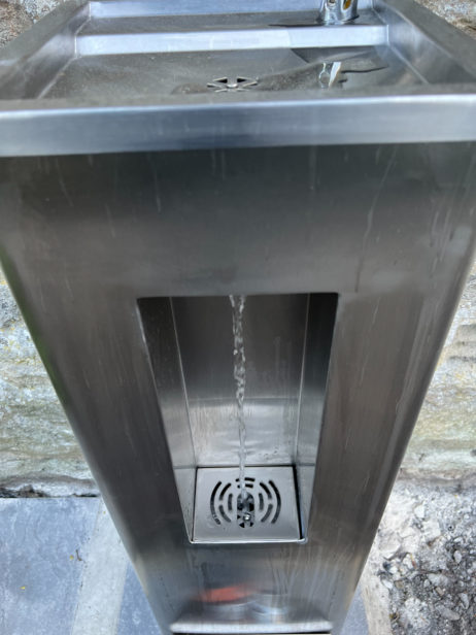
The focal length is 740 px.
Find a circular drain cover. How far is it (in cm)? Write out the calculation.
Pixel: (247, 509)
Opposite edges: (195, 506), (296, 505)
Size in the image = √((296 − 195)² + (506 − 505)²) = 101 px
True size ≈ 11.4 cm
Depth = focal length × true size ÷ size in the image = 740 × 11.4 ÷ 101 = 83.5 cm
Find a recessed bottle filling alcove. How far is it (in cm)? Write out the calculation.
Pixel: (265, 409)
Opposite edges: (226, 296), (248, 541)
Size in the image = √((248 − 226)² + (541 − 296)²) = 246 px
True size ≈ 26.4 cm
Depth = focal length × true size ÷ size in the image = 740 × 26.4 ÷ 246 = 79.4 cm
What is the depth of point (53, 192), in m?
0.539
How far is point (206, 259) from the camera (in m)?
0.566
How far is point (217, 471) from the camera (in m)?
0.876
